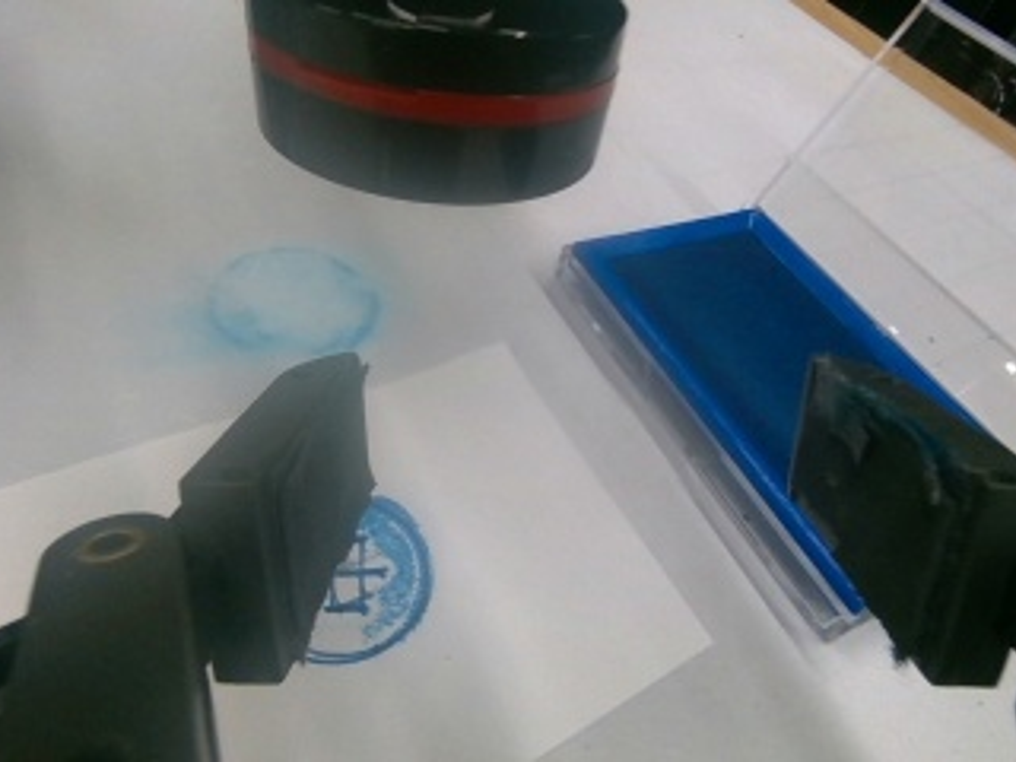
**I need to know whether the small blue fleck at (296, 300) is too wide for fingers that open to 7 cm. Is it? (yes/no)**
no

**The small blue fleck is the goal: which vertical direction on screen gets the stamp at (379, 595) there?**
up

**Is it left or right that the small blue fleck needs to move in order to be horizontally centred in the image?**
right

